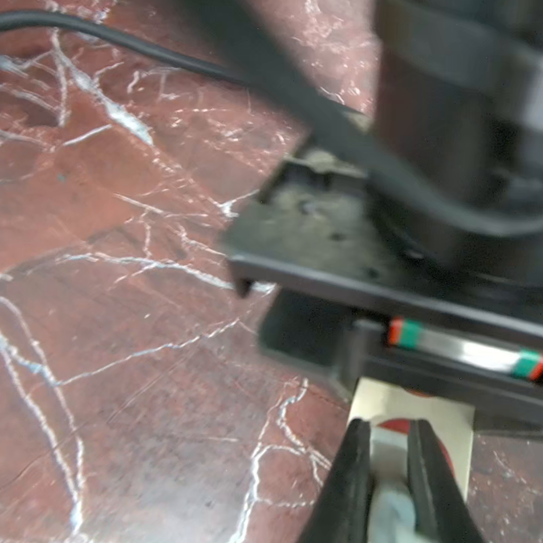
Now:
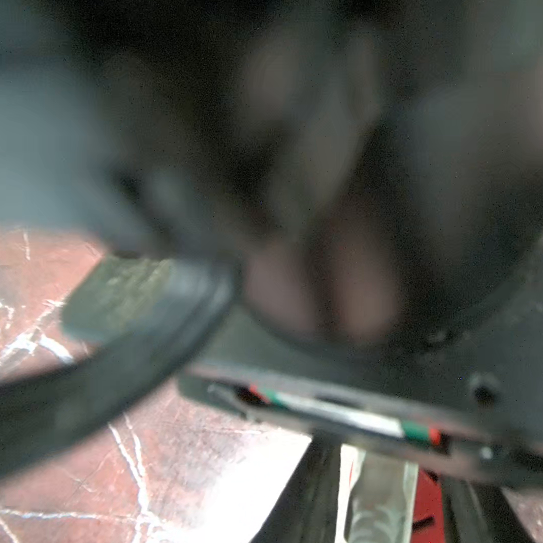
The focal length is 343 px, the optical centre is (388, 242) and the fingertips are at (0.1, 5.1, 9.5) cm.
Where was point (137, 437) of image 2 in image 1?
[82, 441]
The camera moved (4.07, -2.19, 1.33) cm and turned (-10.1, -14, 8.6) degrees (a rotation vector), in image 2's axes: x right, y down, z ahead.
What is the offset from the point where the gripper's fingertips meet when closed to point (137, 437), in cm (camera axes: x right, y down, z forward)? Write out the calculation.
In image 1: (82, 441)
Lens distortion: small
With the camera's turn undone = (82, 441) rotated by (10.1, 14, -8.6) degrees = (245, 373)
Parallax in x = 245 - 137 = 108 px
Pixels from centre = 245 - 388 = -143 px
Depth = (focal length * move right - pixels from centre * move ahead) / parallax = (343 * 4.07 - (-143) * 1.33) / 108 = (1396.01 - (-190.19)) / 108 = 1586.2 / 108 = 14.7 cm
Right of the camera ≈ -10.8 cm
Down from the camera ≈ 7.8 cm
From the fingertips = (right, down, depth) - fingertips = (-10.8, 7.8, 14.7) - (0.1, 5.1, 9.5) = (-10.9, 2.7, 5.2) cm
Is that point where the fingertips would close? no
